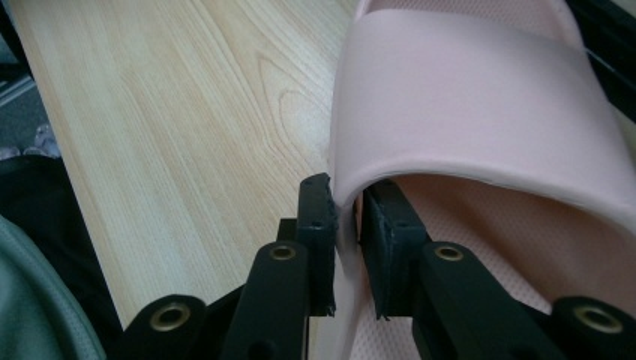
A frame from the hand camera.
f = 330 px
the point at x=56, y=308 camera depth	166 mm.
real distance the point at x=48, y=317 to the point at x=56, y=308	6 mm.
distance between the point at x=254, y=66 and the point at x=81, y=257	143 mm.
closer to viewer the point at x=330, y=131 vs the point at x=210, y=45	The point at x=330, y=131.
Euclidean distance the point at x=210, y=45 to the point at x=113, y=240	123 mm.
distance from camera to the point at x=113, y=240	168 mm.
